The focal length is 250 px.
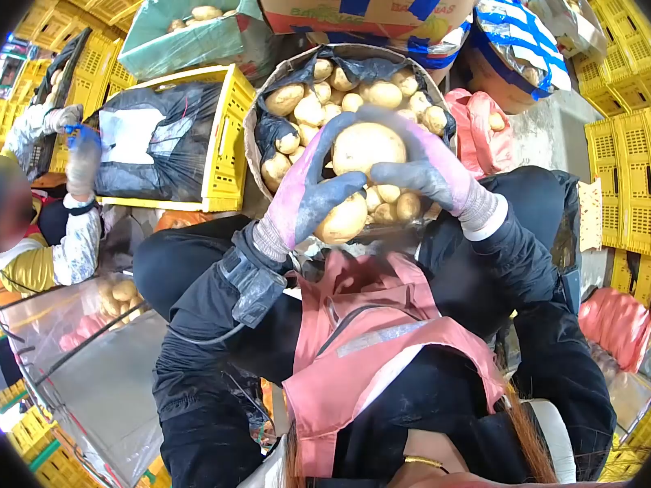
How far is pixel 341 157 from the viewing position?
0.850ft

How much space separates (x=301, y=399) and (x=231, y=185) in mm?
623

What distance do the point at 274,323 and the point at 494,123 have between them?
2.674 feet

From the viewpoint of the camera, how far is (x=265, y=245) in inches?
10.86

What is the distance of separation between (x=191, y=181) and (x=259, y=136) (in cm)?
22.3

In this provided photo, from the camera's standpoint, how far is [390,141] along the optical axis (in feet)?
0.829

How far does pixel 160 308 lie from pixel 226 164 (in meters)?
0.473

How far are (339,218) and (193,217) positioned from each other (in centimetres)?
57.7

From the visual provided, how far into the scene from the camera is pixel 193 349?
260mm

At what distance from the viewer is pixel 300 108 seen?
0.507 meters

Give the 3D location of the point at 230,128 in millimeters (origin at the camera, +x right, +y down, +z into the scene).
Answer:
(-269, -321, 611)

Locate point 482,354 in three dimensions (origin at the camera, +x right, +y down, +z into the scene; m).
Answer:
(0.171, 0.124, 0.217)

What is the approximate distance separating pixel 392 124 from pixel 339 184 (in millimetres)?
96

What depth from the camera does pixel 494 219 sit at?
241 mm

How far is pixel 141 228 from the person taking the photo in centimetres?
80.4

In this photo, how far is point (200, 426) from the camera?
180 millimetres

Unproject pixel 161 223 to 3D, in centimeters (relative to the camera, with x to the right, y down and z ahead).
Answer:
(-53.4, -6.4, 68.7)

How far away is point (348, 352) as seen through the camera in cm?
29.6
